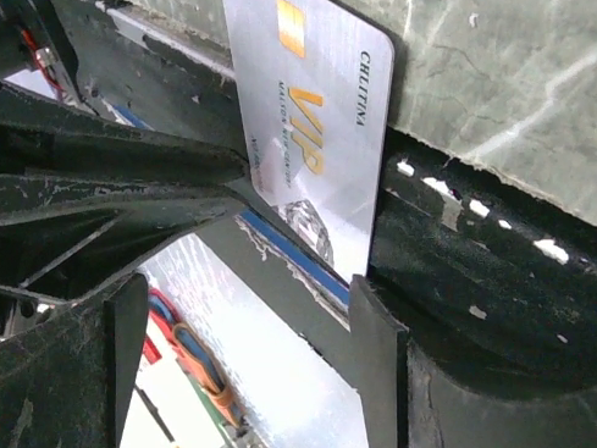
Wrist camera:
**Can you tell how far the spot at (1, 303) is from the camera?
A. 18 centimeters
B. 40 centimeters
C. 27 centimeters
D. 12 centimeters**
A

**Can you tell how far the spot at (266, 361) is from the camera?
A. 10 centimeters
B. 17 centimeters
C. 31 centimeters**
C

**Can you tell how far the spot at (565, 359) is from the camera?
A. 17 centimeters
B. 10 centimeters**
B

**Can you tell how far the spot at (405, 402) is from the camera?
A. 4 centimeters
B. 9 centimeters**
B

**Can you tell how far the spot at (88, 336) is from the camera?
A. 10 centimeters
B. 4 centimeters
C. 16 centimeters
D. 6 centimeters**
A

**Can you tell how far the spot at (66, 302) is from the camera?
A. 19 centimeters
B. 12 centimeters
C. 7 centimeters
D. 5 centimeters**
A

